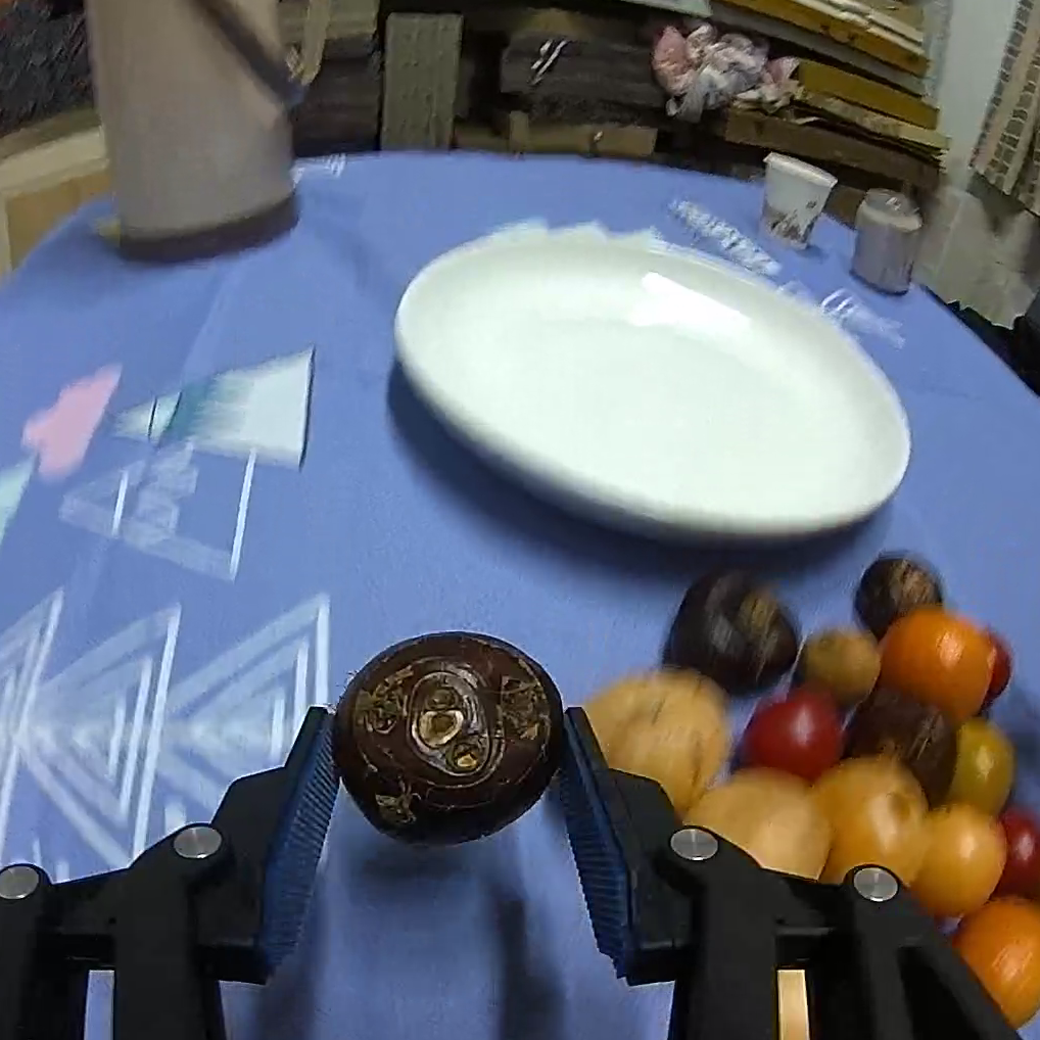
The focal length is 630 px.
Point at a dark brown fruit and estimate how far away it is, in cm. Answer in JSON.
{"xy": [447, 728], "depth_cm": 10.7}
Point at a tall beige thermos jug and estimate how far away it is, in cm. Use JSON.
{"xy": [198, 83], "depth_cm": 31.6}
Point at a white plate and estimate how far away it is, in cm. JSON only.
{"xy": [663, 392], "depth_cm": 29.1}
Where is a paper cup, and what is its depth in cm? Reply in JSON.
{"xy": [794, 189], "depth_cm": 44.7}
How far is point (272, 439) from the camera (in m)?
0.268
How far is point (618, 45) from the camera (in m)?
1.008
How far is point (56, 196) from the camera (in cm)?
102.3
